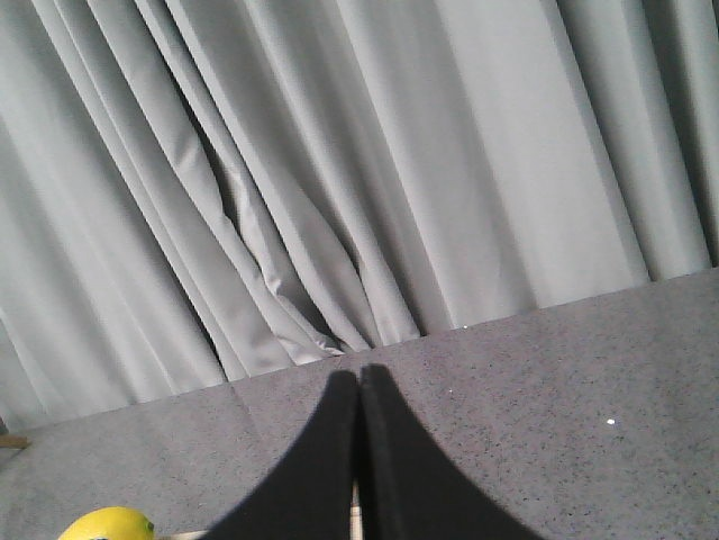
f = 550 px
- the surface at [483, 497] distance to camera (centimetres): 7.0
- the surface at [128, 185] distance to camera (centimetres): 77.0
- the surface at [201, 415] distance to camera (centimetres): 79.3
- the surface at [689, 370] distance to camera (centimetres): 50.0
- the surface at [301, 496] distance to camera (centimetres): 6.9
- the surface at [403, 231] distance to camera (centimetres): 73.2
